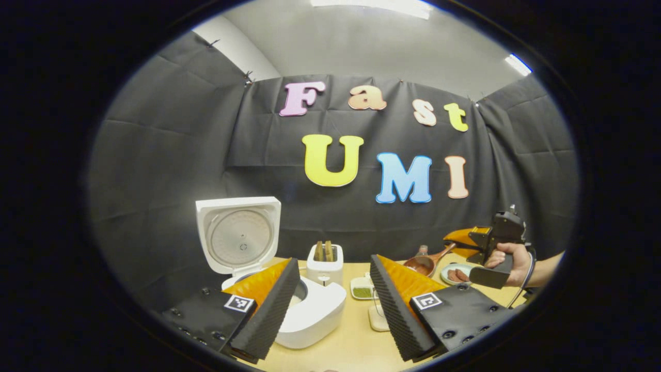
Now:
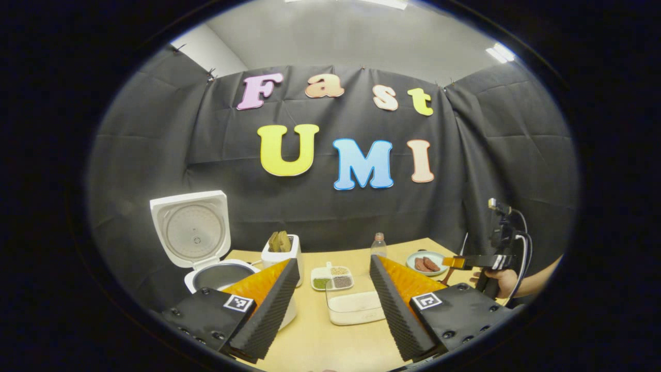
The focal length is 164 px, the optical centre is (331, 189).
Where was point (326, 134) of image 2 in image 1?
[370, 147]
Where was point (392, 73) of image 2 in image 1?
[428, 87]
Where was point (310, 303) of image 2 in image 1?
[351, 311]
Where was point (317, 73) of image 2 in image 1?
[358, 84]
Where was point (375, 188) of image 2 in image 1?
[414, 202]
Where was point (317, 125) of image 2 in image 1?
[361, 138]
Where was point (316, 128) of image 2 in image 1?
[361, 140]
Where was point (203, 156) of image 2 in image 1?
[244, 160]
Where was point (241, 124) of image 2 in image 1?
[284, 130]
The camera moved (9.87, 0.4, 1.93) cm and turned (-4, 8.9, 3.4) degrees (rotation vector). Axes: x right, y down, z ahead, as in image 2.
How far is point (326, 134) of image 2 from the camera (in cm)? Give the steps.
Match in image 1: (370, 147)
Lens distortion: too large to triangulate
Depth: about 90.4 cm
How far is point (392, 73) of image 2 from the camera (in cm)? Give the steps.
Match in image 1: (428, 87)
Lens distortion: too large to triangulate
Depth: about 88.9 cm
